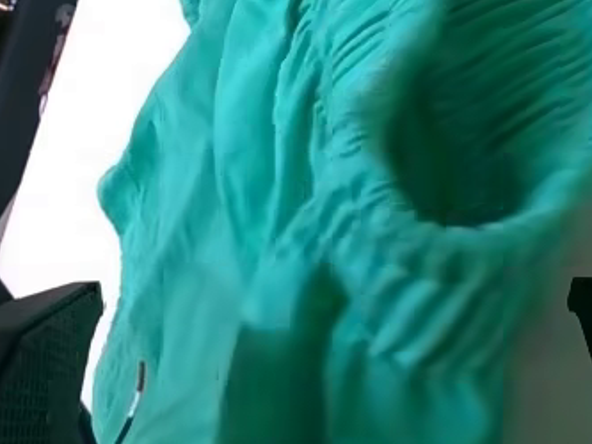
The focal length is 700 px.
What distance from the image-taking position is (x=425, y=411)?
8.0 centimetres

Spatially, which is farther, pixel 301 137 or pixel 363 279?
pixel 301 137

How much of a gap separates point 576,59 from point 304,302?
0.048 m

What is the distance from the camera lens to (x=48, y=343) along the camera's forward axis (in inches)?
3.22

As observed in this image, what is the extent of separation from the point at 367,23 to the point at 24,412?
6.3 cm

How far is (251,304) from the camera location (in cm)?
8.0

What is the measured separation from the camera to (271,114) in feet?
0.396

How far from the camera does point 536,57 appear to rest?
0.093m

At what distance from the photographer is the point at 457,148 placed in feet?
0.302

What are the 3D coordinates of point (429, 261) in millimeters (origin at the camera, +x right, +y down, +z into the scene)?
(14, 4, 74)

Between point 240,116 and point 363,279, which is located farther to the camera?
point 240,116

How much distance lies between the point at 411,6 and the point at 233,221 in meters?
0.056

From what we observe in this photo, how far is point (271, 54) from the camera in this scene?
0.406ft

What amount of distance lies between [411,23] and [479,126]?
0.053 ft

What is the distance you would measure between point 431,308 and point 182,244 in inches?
2.99

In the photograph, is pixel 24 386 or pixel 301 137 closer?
pixel 24 386

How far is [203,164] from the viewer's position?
14.2cm

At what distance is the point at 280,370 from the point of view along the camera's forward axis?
0.260 feet

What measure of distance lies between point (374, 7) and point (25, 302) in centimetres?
5.9

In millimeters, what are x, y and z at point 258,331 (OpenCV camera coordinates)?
(-4, 13, 80)

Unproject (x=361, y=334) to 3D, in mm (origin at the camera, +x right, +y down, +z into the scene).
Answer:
(7, 13, 78)
